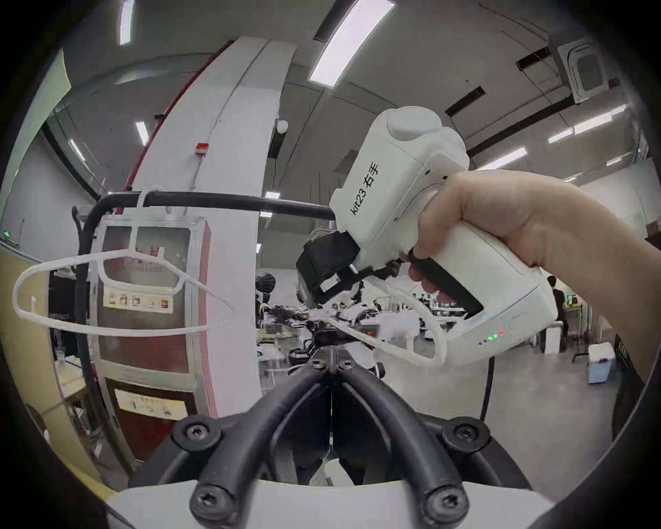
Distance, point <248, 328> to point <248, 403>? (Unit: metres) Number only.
0.497

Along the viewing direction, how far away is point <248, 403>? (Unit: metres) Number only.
0.951

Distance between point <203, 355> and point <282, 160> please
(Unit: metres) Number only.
4.575

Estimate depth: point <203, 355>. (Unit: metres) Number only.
0.796

